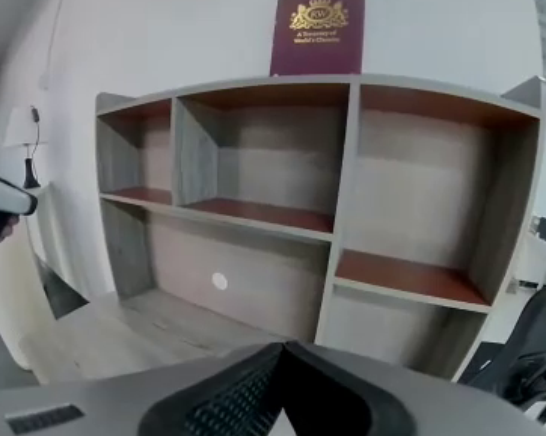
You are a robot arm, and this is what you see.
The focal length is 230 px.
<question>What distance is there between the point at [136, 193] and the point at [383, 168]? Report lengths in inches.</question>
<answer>22.6</answer>
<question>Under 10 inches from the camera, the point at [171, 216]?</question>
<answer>no</answer>
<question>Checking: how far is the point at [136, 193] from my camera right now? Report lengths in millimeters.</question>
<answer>544</answer>
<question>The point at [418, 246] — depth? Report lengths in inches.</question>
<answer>14.8</answer>
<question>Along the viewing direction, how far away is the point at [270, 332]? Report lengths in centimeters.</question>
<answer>56.0</answer>
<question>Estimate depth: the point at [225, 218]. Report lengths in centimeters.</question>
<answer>38.7</answer>
